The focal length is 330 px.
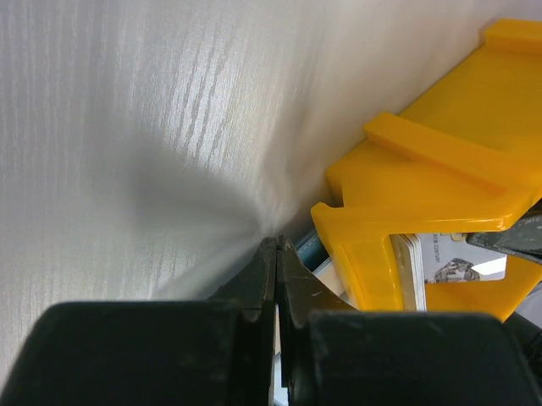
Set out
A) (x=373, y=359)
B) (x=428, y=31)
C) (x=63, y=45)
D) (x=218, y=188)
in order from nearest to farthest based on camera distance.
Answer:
(x=373, y=359)
(x=63, y=45)
(x=218, y=188)
(x=428, y=31)

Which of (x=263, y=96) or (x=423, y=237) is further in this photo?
(x=423, y=237)

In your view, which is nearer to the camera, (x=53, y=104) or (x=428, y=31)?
(x=53, y=104)

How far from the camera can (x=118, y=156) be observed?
0.105 m

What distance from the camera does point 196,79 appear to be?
0.108 m

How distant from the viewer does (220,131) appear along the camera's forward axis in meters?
0.121

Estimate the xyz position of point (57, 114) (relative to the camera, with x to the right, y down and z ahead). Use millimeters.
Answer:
(-61, -25, 91)

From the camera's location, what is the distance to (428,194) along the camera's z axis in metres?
0.123

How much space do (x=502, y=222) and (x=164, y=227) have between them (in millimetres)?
118

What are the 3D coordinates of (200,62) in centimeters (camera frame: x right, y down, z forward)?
(-2.4, -4.5, 10.6)

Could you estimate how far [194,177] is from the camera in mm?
124

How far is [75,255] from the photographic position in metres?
0.113

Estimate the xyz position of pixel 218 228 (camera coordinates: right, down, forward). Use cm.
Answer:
(-2.4, 1.1, 14.2)

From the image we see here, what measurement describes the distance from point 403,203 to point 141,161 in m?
0.095

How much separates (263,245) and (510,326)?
0.491 meters

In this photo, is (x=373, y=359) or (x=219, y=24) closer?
(x=373, y=359)

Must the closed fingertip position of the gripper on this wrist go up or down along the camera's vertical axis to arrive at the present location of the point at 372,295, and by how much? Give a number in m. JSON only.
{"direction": "down", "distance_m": 0.024}

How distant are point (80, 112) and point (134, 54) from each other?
0.023 meters

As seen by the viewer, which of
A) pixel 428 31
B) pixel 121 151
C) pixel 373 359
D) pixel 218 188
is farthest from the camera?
pixel 428 31

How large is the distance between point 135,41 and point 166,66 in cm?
1.1

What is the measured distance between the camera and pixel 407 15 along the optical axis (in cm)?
14.4

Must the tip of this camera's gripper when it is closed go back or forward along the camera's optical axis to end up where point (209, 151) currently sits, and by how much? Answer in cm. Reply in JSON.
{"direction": "back", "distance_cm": 2.7}

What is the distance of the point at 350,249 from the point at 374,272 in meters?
0.016

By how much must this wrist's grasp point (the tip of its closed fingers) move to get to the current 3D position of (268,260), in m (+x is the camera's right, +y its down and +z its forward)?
(-0.003, 0.000, -0.037)

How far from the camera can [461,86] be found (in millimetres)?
164

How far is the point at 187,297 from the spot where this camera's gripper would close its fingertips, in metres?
0.048

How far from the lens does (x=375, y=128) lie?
157 millimetres
